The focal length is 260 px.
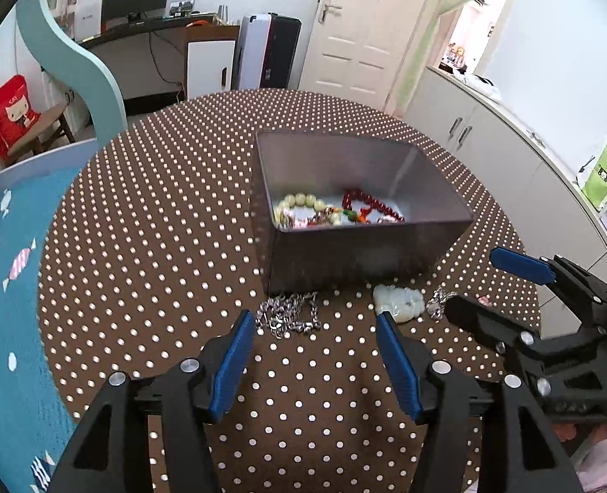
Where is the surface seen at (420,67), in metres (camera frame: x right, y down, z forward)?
(1.040, -1.650, 1.777)

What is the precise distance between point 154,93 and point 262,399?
2331 mm

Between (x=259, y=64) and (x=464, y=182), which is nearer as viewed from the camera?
(x=464, y=182)

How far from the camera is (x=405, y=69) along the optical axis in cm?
179.8

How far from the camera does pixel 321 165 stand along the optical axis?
20.7cm

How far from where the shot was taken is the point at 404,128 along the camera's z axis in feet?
1.304

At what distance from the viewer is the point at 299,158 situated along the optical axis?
0.195 m

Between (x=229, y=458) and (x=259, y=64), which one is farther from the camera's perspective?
(x=259, y=64)

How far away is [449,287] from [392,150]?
0.432ft

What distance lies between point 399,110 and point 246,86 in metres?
1.536

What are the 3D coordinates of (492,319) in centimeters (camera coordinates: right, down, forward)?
(9.0, 3.5, 9.6)

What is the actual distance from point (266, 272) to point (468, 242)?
0.747 ft

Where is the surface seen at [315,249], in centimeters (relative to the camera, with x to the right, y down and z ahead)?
(0.6, 0.2, 13.4)

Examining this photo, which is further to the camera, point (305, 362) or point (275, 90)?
point (275, 90)

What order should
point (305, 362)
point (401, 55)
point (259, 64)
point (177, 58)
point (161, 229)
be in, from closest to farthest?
point (305, 362)
point (161, 229)
point (259, 64)
point (177, 58)
point (401, 55)

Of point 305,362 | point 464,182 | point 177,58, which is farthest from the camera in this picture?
point 177,58

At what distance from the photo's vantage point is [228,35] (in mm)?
1006

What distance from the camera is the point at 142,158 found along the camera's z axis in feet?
0.765

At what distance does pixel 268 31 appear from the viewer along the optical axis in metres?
1.142

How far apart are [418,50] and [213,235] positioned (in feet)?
8.153

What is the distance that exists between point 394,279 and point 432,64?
104.39 inches

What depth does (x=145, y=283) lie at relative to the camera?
0.511 feet

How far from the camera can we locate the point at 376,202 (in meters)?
0.239
